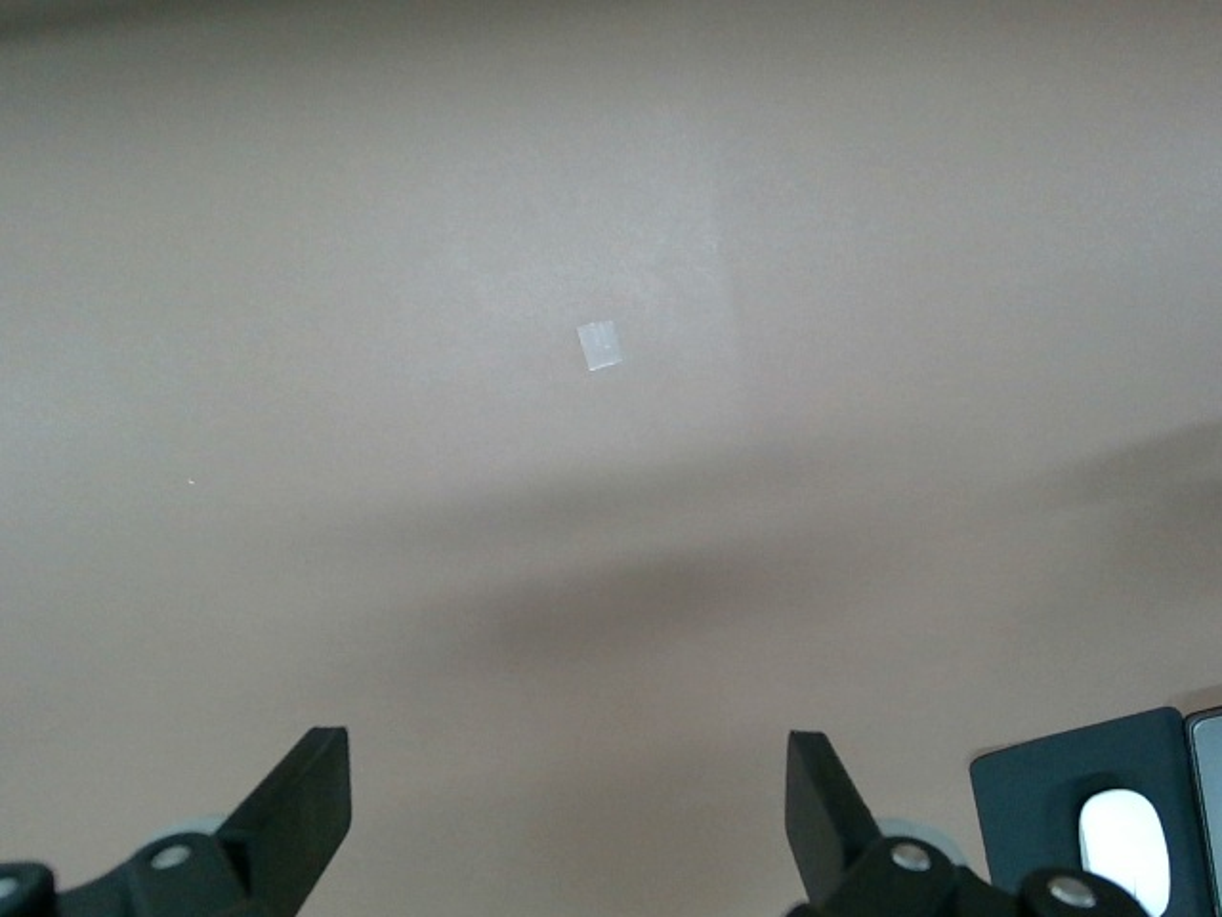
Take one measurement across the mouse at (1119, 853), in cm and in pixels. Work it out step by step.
Physical size ~ 6.3 cm
Opposite edges: (1081, 853), (1167, 853)
Size in pixels = 1167 - 1081 = 86 px
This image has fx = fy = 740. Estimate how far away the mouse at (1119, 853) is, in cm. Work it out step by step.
Depth = focal length * physical size / size in pixels = 740 * 6.3 / 86 = 54.2 cm
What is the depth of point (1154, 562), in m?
0.53
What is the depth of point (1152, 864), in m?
0.55
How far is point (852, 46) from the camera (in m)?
0.48
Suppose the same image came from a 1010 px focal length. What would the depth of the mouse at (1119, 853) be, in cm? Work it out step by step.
Depth = focal length * physical size / size in pixels = 1010 * 6.3 / 86 = 74.0 cm
